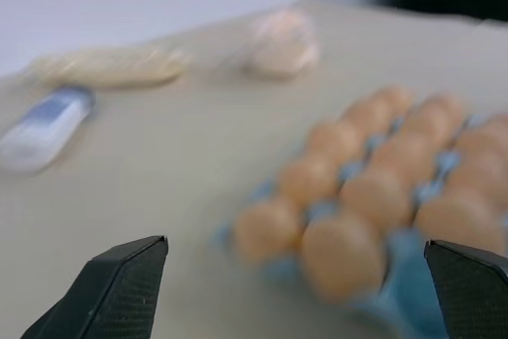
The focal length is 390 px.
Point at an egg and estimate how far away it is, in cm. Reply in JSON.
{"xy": [344, 262], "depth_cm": 17.3}
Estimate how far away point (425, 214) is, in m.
0.185
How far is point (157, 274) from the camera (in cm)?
9.6
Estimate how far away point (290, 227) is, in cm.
19.4
